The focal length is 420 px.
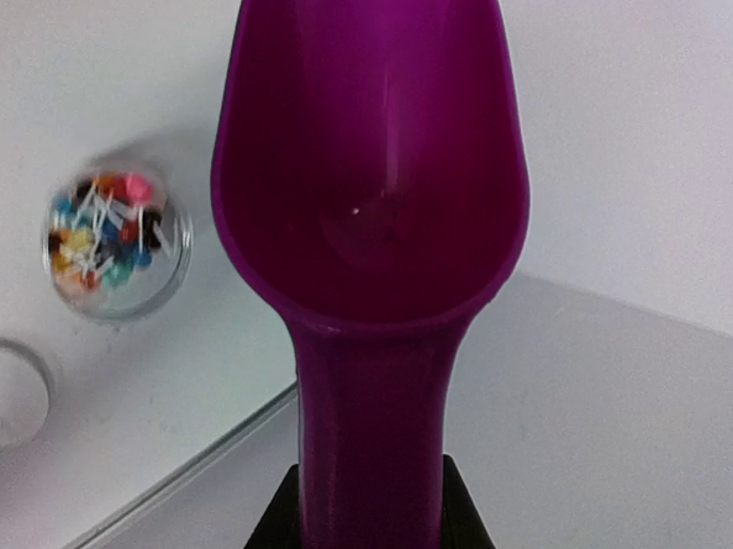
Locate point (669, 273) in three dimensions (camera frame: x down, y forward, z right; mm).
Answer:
(0, 386, 334)

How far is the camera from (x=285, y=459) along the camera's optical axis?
1.270 feet

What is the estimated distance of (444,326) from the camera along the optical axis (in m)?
0.06

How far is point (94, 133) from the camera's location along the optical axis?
24.0 cm

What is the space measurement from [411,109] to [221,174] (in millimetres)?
60

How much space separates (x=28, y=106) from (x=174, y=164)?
120 millimetres

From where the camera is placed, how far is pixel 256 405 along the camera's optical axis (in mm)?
397

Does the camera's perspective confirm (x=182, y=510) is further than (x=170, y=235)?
Yes

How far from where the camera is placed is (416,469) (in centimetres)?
5.9

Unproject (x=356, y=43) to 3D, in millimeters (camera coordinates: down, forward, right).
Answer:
(-62, 103, -3)

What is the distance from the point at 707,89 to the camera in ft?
0.87

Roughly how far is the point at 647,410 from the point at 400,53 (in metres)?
0.39

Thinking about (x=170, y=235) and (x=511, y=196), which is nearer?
(x=511, y=196)

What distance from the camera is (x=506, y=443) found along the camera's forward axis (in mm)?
351

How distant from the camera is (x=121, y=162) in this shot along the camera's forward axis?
26.0 cm

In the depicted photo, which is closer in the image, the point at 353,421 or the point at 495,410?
the point at 353,421

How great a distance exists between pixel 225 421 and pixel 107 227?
22.5cm

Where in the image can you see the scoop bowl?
(368, 180)
